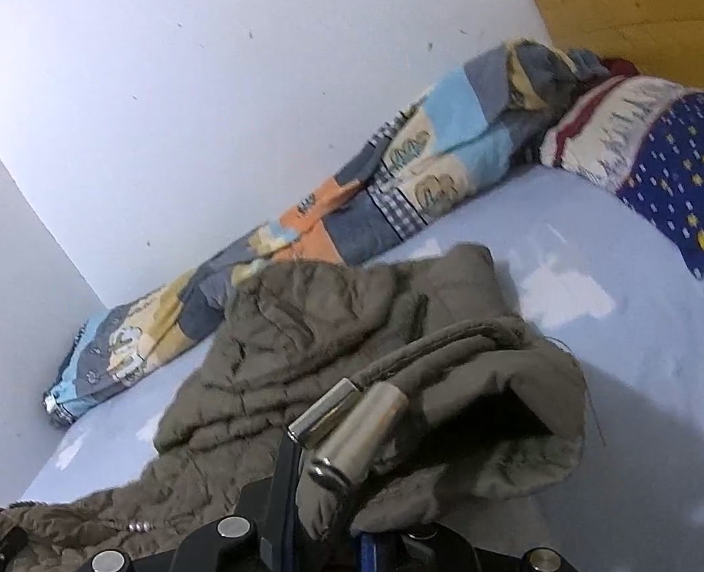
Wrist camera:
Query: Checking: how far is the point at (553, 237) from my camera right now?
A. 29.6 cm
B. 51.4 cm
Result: B. 51.4 cm
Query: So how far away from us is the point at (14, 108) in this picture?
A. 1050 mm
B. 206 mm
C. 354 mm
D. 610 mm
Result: A. 1050 mm
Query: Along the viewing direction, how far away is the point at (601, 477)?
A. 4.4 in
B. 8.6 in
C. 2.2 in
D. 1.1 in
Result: B. 8.6 in
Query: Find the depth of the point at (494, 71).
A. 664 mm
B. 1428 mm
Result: A. 664 mm
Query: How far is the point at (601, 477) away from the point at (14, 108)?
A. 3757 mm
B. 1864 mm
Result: B. 1864 mm
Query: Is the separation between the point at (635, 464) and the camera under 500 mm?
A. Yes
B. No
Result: A. Yes
